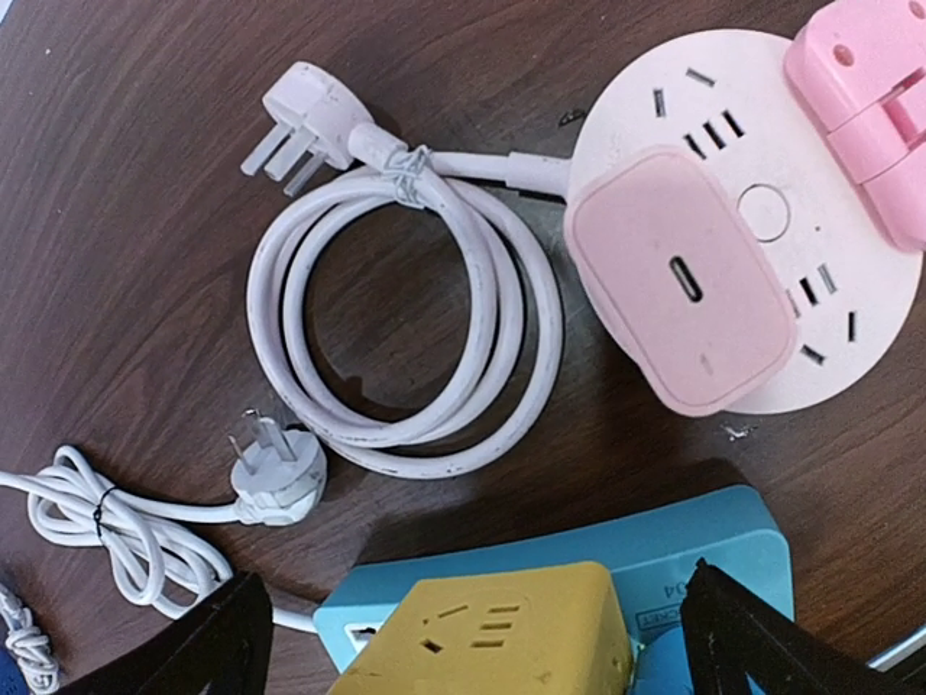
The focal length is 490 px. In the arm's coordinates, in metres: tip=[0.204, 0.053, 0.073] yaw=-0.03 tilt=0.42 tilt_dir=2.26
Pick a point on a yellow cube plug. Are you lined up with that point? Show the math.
Yellow cube plug: pixel (492, 637)
Going straight down, the gripper lands at: (534, 489)
Offset right in the picture ≈ 0.003 m
Offset up in the picture ≈ -0.008 m
Picture right, in the arm's axes = (cos(yaw), sin(yaw)) = (cos(-0.03), sin(-0.03)) = (1.000, -0.030)
Picture up, in the arm's axes = (-sin(yaw), cos(yaw)) = (0.030, 1.000)
Move = offset right × picture right + offset up × picture up = 0.003 × (1.000, -0.030) + (-0.008) × (0.030, 1.000) = (0.003, -0.008) m
Target = tip + move = (0.204, 0.053) + (0.003, -0.008) = (0.207, 0.045) m
Length of the move = √(0.003² + (-0.008)²) = 0.009 m
Lined up (within 0.02 m)? 0.009 < 0.02, so yes
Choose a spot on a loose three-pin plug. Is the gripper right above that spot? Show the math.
Loose three-pin plug: pixel (297, 118)
Going straight down, the gripper lands at: (534, 489)
Offset right in the picture ≈ -0.061 m
Offset up in the picture ≈ 0.117 m
Picture right, in the arm's axes = (cos(yaw), sin(yaw)) = (cos(-0.03), sin(-0.03)) = (1.000, -0.030)
Picture up, in the arm's axes = (-sin(yaw), cos(yaw)) = (0.030, 1.000)
Move = offset right × picture right + offset up × picture up = -0.061 × (1.000, -0.030) + 0.117 × (0.030, 1.000) = (-0.057, 0.119) m
Target = tip + move = (0.204, 0.053) + (-0.057, 0.119) = (0.147, 0.172) m
Length of the move = √((-0.057)² + 0.119²) = 0.132 m
Lined up (within 0.02 m)? 0.132 ≥ 0.02, so no
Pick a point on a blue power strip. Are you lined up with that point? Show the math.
Blue power strip: pixel (695, 543)
Going straight down, the gripper lands at: (534, 489)
Offset right in the picture ≈ 0.049 m
Offset up in the picture ≈ -0.002 m
Picture right, in the arm's axes = (cos(yaw), sin(yaw)) = (cos(-0.03), sin(-0.03)) = (1.000, -0.030)
Picture up, in the arm's axes = (-sin(yaw), cos(yaw)) = (0.030, 1.000)
Move = offset right × picture right + offset up × picture up = 0.049 × (1.000, -0.030) + (-0.002) × (0.030, 1.000) = (0.049, -0.003) m
Target = tip + move = (0.204, 0.053) + (0.049, -0.003) = (0.253, 0.050) m
Length of the move = √(0.049² + (-0.003)²) = 0.049 m
Lined up (within 0.02 m)? 0.049 ≥ 0.02, so no
